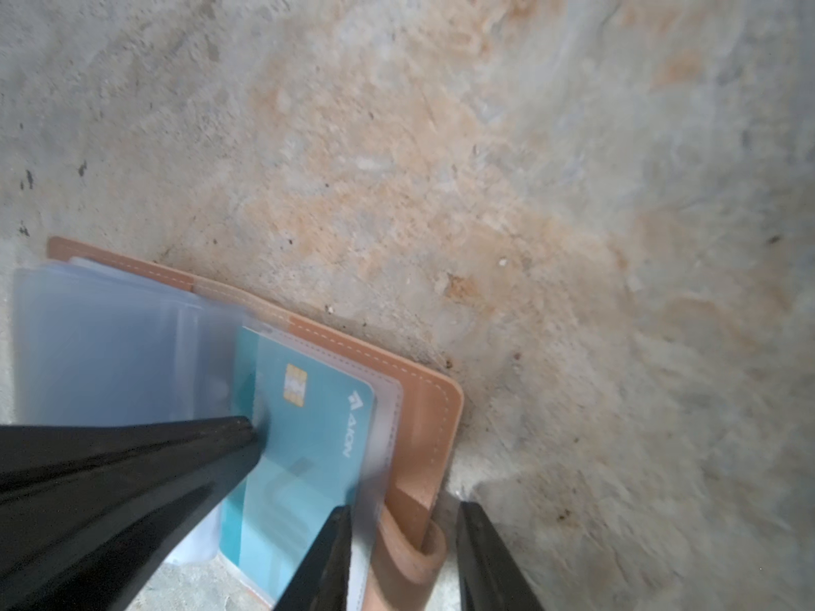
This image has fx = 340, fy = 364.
- Is the teal credit card less than 9.4 centimetres away from the gripper tips or not?
(a) No
(b) Yes
- b
- How far is the tan card holder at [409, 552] from the end effector fingertips? [cm]
- 0.7 centimetres
